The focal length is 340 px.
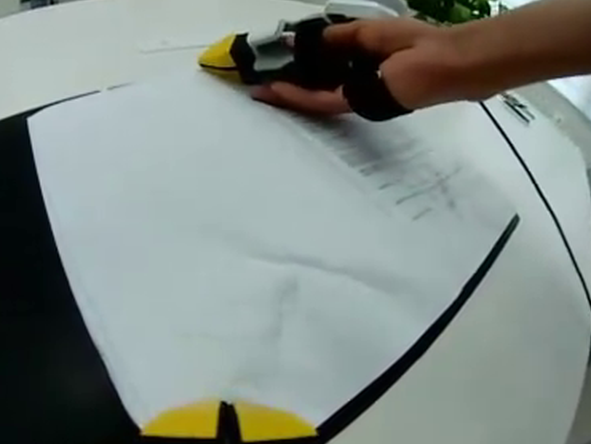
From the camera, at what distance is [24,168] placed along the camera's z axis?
170mm

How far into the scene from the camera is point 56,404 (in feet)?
0.298

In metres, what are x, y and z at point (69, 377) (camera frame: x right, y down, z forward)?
(-0.087, 0.062, 0.101)

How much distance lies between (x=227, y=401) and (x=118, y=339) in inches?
2.03

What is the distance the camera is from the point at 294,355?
13.5 cm

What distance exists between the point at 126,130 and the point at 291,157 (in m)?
0.122

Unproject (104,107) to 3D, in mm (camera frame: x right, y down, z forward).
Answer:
(-152, -99, 235)

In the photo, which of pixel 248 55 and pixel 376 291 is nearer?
pixel 376 291

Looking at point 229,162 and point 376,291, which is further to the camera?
point 229,162

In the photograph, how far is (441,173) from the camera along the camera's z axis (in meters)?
0.291

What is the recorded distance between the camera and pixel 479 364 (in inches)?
6.58

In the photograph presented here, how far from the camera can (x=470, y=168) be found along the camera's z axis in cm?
32.8

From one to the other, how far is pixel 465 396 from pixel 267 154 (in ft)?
0.654

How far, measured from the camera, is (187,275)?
0.149 metres

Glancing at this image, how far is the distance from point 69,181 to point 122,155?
40 mm

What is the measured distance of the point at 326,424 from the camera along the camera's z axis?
0.404 ft

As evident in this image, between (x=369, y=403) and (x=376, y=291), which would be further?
(x=376, y=291)

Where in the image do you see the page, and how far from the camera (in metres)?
[238,218], 0.183 metres
